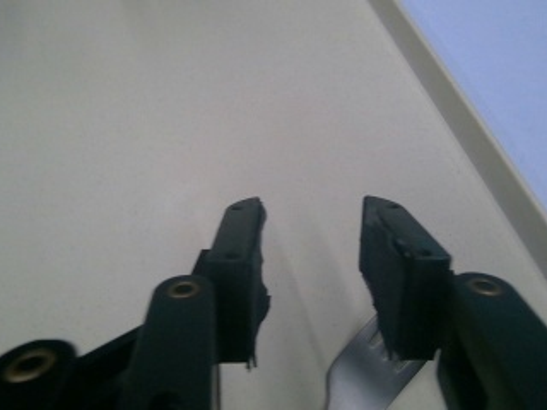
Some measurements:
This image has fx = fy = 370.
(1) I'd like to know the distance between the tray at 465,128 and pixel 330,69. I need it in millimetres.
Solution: 76 mm
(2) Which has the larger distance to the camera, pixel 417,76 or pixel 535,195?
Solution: pixel 417,76
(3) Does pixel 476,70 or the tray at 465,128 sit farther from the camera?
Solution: pixel 476,70
